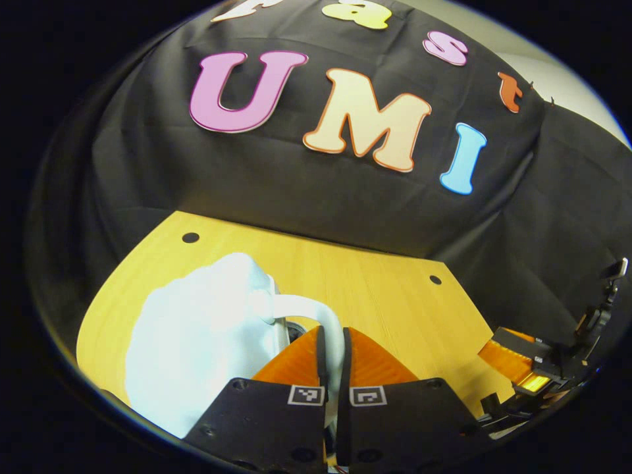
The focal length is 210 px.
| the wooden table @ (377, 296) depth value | 52.3 cm |
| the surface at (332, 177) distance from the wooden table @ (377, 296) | 38.9 cm |
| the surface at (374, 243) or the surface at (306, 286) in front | the surface at (306, 286) |
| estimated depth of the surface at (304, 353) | 9.9 cm |
